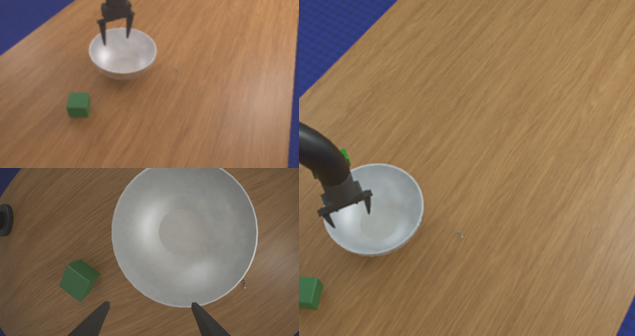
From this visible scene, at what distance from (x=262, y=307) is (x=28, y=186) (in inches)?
25.30

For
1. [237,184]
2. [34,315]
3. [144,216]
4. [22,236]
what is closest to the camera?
[237,184]

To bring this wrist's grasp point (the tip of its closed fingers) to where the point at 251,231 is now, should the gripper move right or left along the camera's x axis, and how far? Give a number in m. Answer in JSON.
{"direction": "right", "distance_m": 0.148}

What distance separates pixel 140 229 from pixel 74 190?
0.524 ft

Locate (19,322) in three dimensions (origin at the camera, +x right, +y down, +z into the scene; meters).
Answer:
(-0.440, 0.242, 0.320)

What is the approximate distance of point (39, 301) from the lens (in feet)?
0.966

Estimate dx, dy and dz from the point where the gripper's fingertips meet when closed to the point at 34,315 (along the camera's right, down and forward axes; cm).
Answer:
(-33.1, 14.2, 20.3)

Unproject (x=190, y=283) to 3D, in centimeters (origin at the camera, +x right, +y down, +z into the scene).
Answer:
(6.7, 5.1, 23.0)

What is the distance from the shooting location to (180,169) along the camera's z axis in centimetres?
18.2

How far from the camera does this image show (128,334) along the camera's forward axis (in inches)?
11.46

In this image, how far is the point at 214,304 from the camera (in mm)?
270

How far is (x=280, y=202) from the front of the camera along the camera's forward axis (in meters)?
0.227

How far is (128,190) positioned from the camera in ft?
0.566

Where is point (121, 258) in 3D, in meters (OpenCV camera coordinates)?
(-0.036, 0.009, 0.191)

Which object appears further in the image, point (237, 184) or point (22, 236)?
point (22, 236)

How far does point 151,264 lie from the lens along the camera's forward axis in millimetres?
239

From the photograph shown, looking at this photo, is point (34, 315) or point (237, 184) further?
point (34, 315)

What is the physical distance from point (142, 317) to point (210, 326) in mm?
239

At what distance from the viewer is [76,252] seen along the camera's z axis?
0.267 meters

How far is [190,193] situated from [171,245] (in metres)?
0.094

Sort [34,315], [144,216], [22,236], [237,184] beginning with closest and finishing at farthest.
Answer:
[237,184] < [144,216] < [22,236] < [34,315]

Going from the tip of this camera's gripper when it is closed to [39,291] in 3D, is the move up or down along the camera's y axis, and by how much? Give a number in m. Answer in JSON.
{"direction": "down", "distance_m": 0.061}

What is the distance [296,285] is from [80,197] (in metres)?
0.573

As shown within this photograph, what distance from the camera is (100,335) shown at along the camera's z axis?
0.972ft

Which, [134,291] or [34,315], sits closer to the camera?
[134,291]

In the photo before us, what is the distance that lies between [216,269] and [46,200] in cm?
36.4

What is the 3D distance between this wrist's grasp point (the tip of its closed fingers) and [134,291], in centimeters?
17.7
